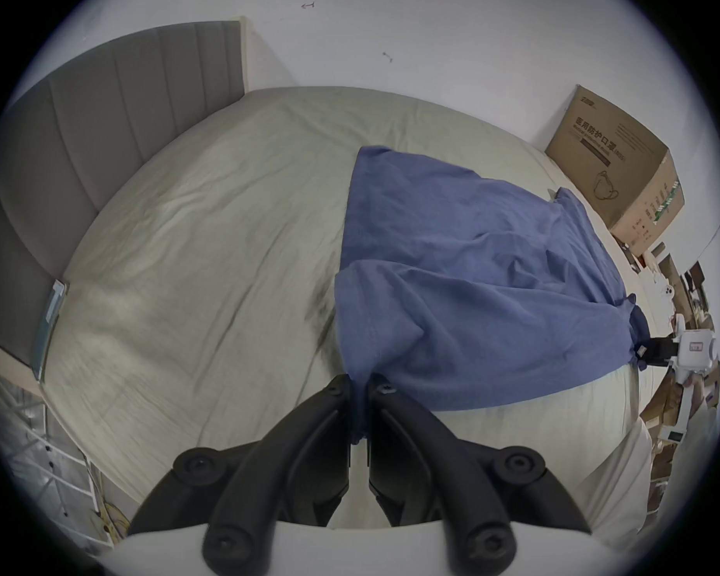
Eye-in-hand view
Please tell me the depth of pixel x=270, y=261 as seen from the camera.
18.7 centimeters.
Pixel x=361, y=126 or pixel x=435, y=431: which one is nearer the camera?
Pixel x=435, y=431.
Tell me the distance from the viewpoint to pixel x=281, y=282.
17.8 centimeters.
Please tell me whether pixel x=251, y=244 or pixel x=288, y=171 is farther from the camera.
Pixel x=288, y=171.
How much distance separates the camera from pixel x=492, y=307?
17.9 centimeters.
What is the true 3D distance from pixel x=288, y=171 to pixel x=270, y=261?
15.3 centimeters.
